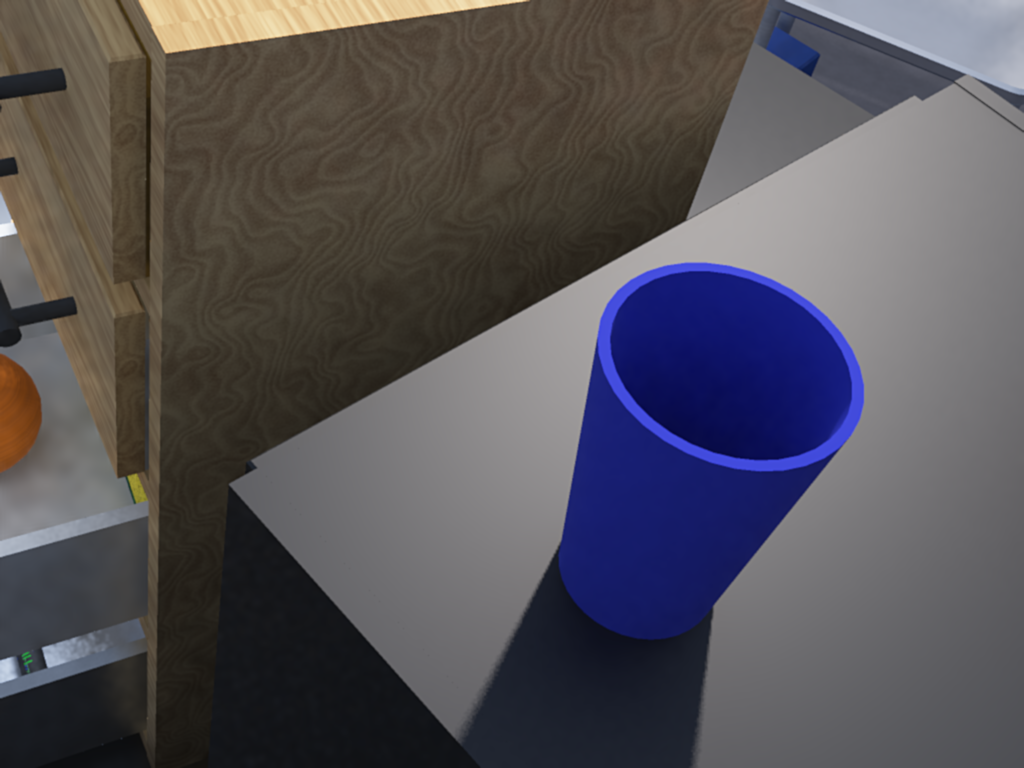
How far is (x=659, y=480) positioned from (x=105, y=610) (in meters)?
0.437

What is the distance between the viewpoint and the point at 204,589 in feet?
2.271

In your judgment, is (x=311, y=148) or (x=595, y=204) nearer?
(x=311, y=148)

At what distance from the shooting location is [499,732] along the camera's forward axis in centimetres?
38.0

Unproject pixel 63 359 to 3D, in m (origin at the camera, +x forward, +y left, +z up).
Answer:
(0.818, 0.248, 0.014)

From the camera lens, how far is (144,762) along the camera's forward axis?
0.819 meters

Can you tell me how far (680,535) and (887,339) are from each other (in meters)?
0.176

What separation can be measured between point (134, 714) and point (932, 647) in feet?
1.660

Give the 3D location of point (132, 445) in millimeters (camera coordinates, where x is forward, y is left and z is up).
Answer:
(619, 159, -26)

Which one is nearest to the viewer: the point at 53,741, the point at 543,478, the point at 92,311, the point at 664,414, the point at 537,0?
the point at 664,414

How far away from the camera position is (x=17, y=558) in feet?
2.115

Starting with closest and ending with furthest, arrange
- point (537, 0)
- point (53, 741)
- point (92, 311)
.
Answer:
point (537, 0), point (92, 311), point (53, 741)

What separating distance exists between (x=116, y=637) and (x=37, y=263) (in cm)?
26.0

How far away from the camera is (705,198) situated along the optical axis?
4.018 feet

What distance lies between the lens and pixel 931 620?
0.430 meters

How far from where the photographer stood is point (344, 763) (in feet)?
1.446

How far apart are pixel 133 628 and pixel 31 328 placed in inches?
7.14

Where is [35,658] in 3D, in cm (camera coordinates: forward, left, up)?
(81.4, 26.2, -15.1)

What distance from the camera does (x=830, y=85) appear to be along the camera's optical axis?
9.416 feet

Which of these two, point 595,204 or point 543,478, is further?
point 595,204

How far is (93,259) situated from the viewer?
57.3 centimetres

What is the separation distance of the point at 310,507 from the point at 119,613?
1.110 feet
